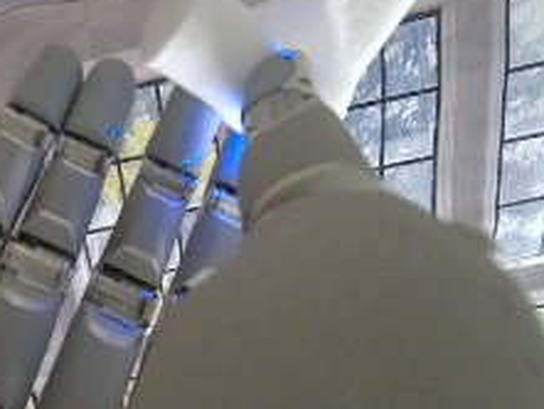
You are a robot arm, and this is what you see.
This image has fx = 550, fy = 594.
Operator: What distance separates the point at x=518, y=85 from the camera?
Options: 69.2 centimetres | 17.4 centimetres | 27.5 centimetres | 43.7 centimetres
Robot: 69.2 centimetres
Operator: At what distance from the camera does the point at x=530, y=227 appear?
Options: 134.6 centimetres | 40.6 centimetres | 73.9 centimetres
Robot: 73.9 centimetres
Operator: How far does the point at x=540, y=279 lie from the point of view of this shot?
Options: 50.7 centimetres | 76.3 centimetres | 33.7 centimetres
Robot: 76.3 centimetres
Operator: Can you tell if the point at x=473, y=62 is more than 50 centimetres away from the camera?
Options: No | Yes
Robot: Yes
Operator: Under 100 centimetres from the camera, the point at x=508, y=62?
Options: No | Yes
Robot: Yes
